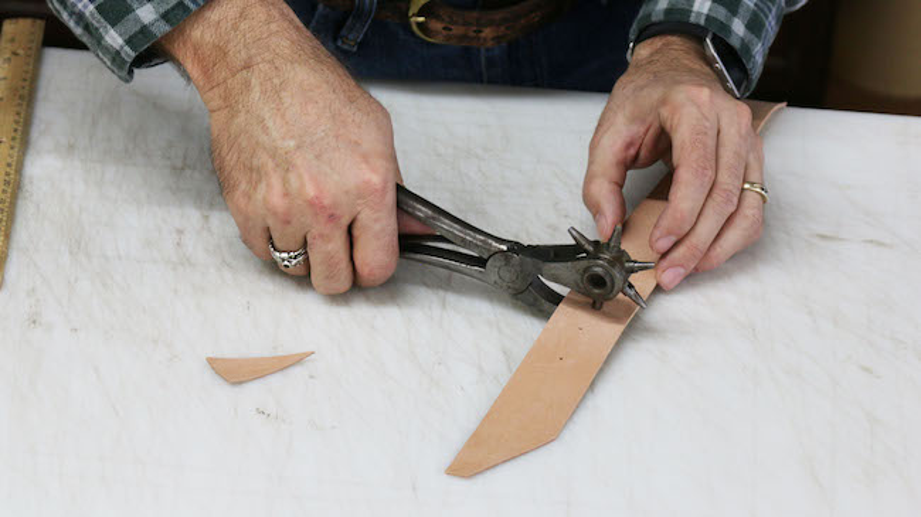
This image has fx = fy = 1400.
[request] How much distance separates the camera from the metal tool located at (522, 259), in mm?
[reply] 895 millimetres.
